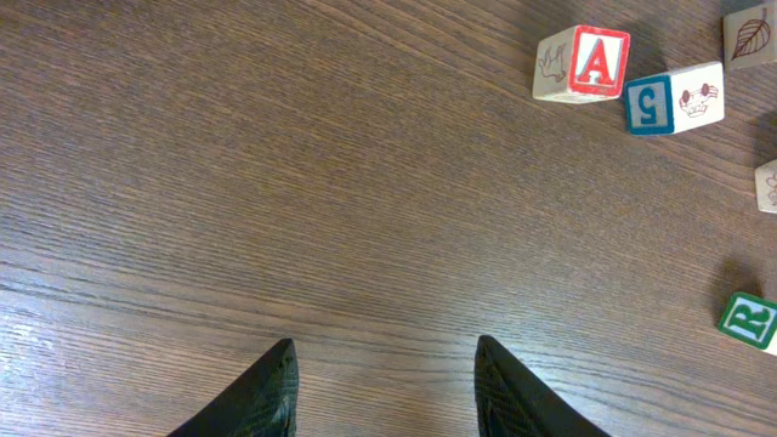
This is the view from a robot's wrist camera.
the greenish-faced block located at (x=748, y=322) camera range: 25 centimetres.
the greenish-faced block located at (x=748, y=322) L/R: Right.
